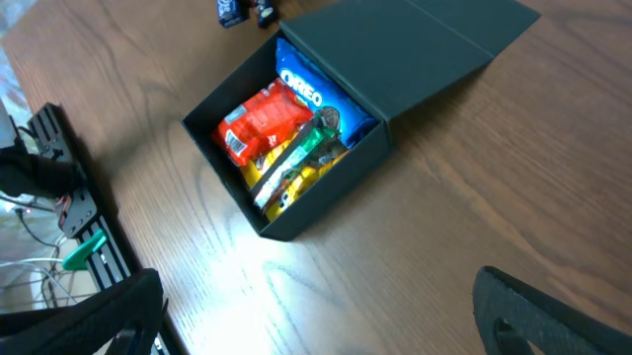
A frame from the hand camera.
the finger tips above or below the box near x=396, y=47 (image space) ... below
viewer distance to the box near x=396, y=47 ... 39.0 centimetres
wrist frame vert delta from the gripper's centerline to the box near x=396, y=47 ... up: 5.2 centimetres
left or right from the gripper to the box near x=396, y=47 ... right
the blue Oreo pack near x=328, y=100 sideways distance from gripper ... right: 1.5 centimetres
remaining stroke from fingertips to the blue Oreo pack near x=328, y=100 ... 29.2 centimetres
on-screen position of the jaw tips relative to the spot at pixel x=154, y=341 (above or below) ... above
